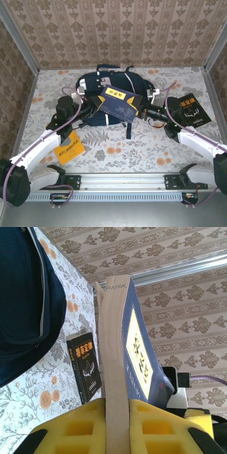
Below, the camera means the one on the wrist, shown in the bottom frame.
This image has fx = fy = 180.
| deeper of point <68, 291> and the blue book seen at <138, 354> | point <68, 291> |
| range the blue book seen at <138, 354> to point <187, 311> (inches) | 28 |
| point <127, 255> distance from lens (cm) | 70 |
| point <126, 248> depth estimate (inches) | 26 |
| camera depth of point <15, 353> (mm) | 271 |
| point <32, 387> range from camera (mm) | 383 |
